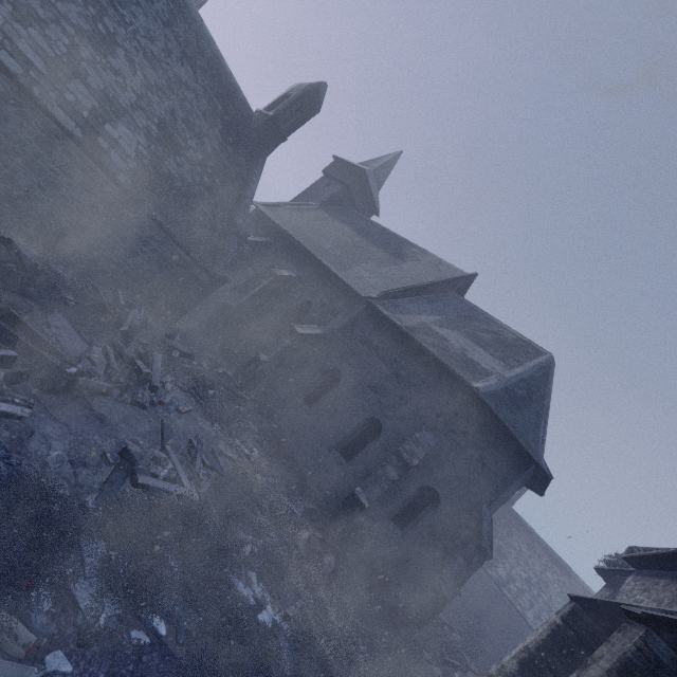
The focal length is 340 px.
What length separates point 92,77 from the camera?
9352mm

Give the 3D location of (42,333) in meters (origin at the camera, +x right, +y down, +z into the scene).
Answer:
(-5.49, -0.09, 6.28)

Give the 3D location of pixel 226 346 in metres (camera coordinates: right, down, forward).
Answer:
(-5.69, 0.40, 17.27)

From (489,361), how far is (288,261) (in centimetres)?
1174

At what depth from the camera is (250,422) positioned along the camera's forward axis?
13.8 meters

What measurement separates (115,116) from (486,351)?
1497 centimetres

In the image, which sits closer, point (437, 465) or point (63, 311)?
point (63, 311)

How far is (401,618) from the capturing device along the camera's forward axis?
34.3 feet

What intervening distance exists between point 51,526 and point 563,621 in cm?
835

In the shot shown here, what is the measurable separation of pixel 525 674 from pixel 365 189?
27234 mm

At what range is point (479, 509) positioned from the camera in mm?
11398

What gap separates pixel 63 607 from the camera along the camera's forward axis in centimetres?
381

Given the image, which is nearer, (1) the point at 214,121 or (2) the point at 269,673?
(2) the point at 269,673

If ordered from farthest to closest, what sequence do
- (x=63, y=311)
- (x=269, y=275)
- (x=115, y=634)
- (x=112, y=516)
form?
(x=269, y=275) > (x=63, y=311) > (x=112, y=516) > (x=115, y=634)

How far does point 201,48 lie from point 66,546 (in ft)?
56.1

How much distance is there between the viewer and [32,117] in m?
8.34

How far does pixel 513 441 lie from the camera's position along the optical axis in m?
11.8

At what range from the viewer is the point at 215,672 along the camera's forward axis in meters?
4.57

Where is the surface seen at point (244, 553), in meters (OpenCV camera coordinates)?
(-1.90, 4.36, 6.86)

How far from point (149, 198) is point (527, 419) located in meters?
14.7

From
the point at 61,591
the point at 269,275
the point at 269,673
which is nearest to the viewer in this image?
the point at 61,591

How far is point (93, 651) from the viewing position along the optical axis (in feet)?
12.5

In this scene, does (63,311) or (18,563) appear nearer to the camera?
(18,563)
